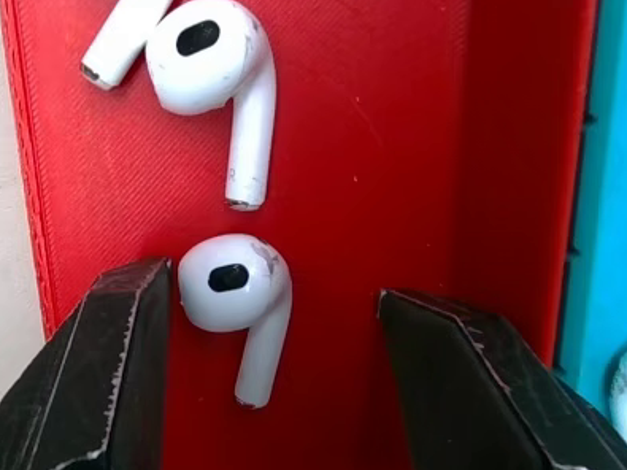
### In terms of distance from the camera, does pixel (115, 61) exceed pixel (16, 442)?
yes

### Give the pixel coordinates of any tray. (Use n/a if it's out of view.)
(386, 72)

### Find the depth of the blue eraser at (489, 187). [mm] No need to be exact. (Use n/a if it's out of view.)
n/a

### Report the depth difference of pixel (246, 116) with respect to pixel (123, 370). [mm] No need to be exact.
33

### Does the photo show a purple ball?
no

